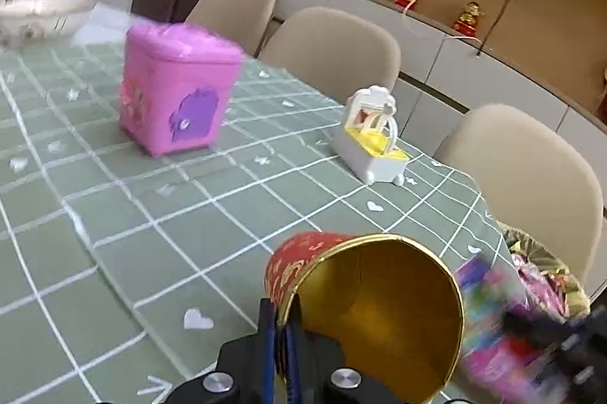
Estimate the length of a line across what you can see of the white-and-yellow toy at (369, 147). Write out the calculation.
Real size ≈ 9.2 cm
Opposite edges: (356, 92), (378, 181)
Apparent size = √((378 − 356)² + (181 − 92)²) = 92 px
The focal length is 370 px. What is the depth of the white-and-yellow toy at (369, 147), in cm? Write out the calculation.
Distance from the camera = focal length × real size / apparent size = 370 × 9.2 / 92 = 37.0 cm
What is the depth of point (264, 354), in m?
0.09
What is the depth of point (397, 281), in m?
0.15
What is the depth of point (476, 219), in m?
0.36
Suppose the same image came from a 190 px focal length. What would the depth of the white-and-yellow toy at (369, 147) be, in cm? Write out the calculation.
Distance from the camera = focal length × real size / apparent size = 190 × 9.2 / 92 = 19.0 cm
